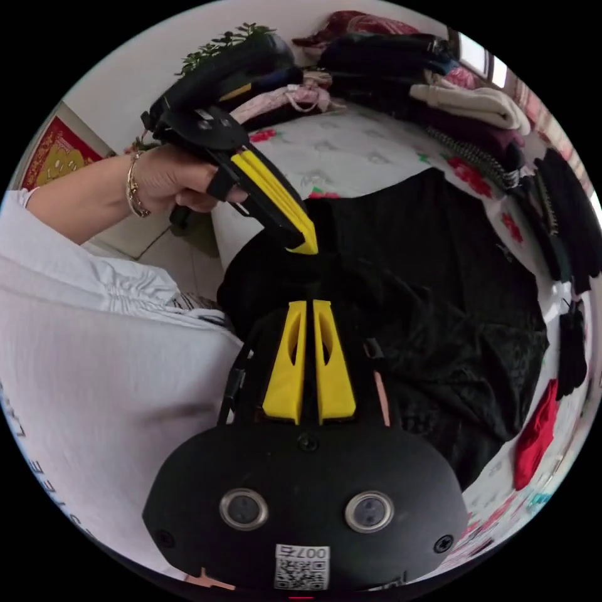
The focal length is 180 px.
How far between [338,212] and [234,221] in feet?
0.550

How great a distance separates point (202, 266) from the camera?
112.2 cm

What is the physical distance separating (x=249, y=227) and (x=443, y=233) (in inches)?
11.89

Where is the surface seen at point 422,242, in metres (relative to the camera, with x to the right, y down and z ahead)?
(0.174, -0.090, 0.204)

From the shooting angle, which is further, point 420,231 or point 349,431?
point 420,231

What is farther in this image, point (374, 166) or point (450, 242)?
point (374, 166)

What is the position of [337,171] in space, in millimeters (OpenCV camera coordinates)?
(68, -243, 260)

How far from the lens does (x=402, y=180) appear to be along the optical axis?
240mm

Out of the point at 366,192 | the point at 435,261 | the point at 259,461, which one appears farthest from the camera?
the point at 366,192

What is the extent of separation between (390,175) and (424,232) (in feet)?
0.455

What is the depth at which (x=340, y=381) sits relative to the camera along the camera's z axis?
0.067 meters

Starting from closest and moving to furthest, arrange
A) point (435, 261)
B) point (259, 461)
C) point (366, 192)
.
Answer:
point (259, 461) → point (435, 261) → point (366, 192)

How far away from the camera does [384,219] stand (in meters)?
0.215

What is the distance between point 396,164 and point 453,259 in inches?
8.74

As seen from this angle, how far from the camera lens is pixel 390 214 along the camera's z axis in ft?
0.706

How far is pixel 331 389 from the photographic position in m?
0.065

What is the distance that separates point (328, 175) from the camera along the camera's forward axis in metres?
0.259

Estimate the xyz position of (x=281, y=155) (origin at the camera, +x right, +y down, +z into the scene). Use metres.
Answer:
(-0.038, -0.317, 0.289)

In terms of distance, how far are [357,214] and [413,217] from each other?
9.1cm

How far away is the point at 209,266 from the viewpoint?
112.2 cm

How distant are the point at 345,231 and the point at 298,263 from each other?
75mm

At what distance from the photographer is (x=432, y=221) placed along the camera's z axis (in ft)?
0.679

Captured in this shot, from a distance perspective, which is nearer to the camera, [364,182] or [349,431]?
[349,431]
